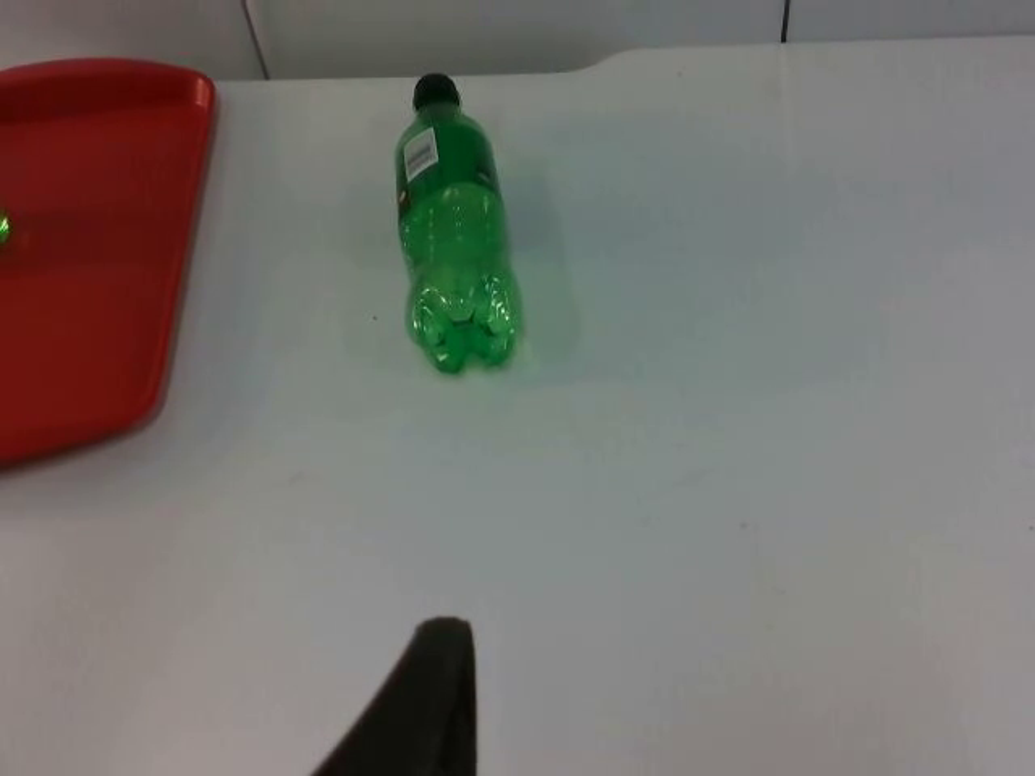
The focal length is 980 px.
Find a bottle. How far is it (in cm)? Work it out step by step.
Location: (464, 303)
Opposite edges: (400, 229), (503, 215)
Size in the image = √((503 - 400)² + (229 - 215)²) = 104 px
Actual size ≈ 5.9 cm
Depth = focal length · actual size / size in the image = 980 · 5.9 / 104 = 55.6 cm
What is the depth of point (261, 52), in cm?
77.4
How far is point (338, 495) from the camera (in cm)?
49.1
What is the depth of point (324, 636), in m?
0.440
